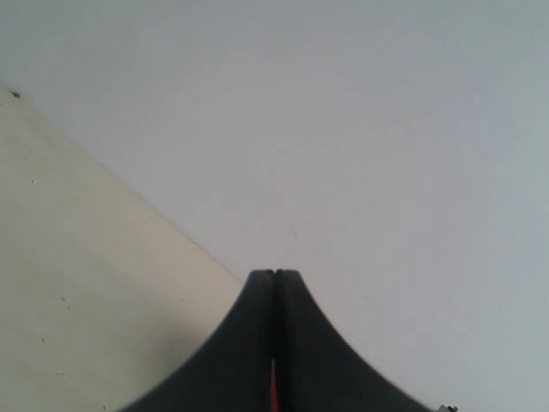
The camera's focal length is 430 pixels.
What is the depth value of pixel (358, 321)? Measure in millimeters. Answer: About 683 millimetres from the camera.
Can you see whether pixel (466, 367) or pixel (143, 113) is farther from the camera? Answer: Pixel (466, 367) is the farther one.
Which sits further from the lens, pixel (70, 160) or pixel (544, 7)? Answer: Pixel (70, 160) is the more distant one.
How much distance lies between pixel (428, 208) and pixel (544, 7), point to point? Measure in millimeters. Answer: Close to 269 millimetres.
